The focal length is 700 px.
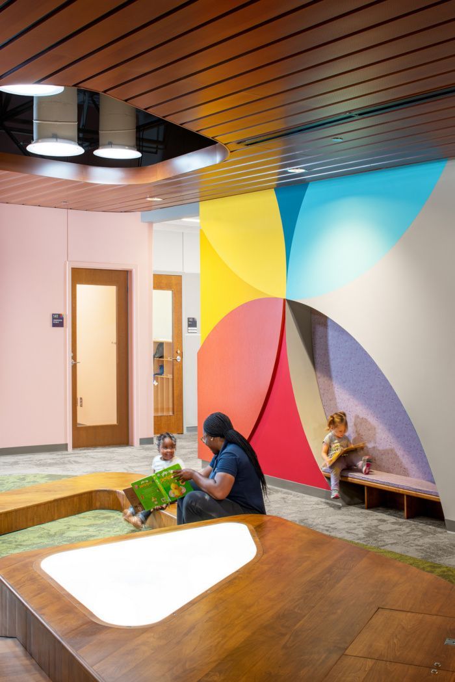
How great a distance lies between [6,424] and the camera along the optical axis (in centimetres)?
839

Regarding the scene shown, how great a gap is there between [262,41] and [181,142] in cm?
544

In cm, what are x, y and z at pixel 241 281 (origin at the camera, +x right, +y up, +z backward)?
(15, 62, -725)

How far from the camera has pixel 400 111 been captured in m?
4.28

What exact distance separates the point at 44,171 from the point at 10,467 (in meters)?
3.25

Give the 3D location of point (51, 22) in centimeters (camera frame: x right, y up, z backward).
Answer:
(-78, 141, -309)

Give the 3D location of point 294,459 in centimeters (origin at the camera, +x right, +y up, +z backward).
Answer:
(65, -115, -675)

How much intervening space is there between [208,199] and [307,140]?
2677mm

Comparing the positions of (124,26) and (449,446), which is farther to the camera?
(449,446)

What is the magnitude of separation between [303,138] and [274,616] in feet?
11.3

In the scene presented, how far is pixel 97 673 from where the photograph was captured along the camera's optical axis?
2.17 m

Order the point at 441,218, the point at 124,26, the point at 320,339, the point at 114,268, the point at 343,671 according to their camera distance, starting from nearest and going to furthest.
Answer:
the point at 343,671 → the point at 124,26 → the point at 441,218 → the point at 320,339 → the point at 114,268

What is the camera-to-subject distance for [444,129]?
183 inches

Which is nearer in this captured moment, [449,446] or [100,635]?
[100,635]

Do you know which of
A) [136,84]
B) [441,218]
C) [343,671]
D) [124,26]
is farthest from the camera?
[441,218]

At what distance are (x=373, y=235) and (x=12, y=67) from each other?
3.33 meters

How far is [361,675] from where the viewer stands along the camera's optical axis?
2.13m

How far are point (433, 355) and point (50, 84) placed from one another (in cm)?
339

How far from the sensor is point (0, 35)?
324 cm

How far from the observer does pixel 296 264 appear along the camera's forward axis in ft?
21.9

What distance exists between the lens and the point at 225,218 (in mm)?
7430

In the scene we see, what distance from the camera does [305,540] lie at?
3492mm

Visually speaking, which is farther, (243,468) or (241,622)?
(243,468)
